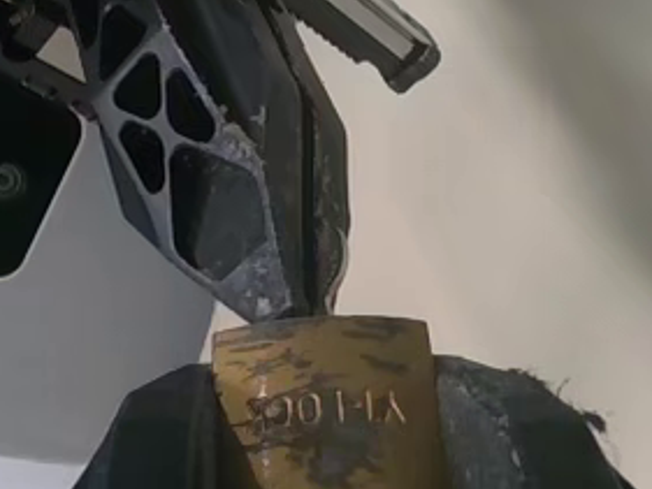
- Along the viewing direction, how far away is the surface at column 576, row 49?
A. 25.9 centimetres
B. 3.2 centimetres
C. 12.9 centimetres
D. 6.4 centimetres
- A
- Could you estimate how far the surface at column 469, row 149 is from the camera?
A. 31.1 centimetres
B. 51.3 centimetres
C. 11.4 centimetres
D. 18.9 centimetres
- A
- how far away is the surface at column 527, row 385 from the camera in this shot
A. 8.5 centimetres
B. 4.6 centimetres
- A
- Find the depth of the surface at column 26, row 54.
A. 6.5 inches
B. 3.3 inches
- A
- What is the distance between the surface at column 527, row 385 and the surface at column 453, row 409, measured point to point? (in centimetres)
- 0.9 centimetres
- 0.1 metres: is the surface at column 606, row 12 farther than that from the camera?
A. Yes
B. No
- A
